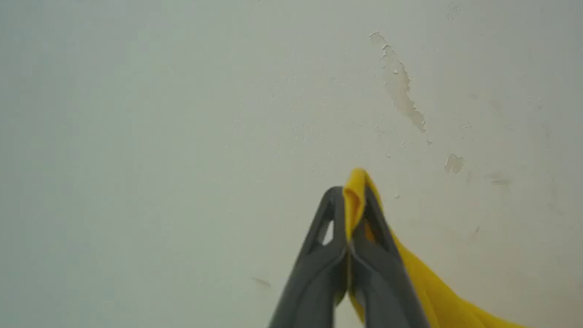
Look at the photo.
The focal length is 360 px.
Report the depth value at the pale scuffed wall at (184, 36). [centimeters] Approx. 31 cm
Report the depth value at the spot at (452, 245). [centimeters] Approx. 30 cm
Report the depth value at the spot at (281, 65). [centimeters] Approx. 31 cm
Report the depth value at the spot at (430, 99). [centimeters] Approx. 30 cm
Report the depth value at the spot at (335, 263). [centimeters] Approx. 8 cm
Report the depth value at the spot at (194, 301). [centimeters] Approx. 32 cm
